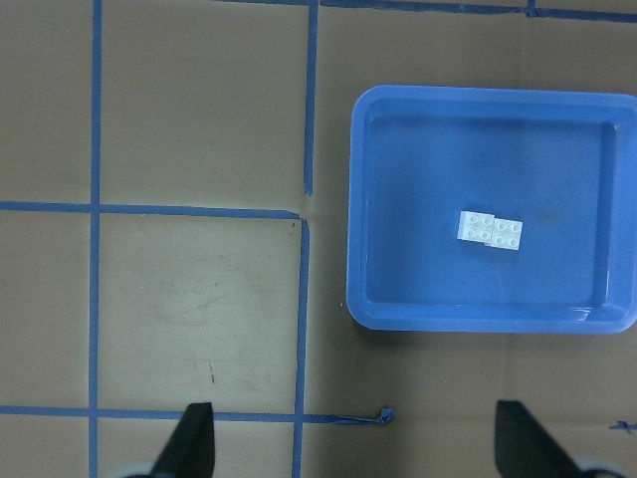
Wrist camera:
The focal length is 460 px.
### Q: how far are the fingertips from the block at <476, 224>? (in m)
0.400 meters.

